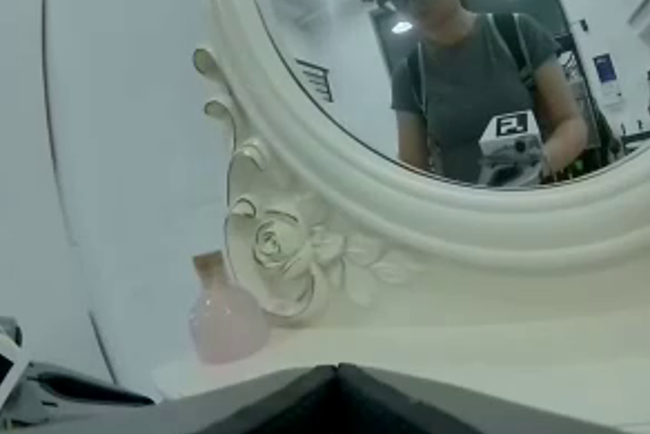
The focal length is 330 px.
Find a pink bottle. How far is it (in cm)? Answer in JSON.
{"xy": [228, 321], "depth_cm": 30.5}
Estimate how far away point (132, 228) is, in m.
0.581
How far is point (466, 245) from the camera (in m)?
0.231
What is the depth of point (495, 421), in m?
0.068
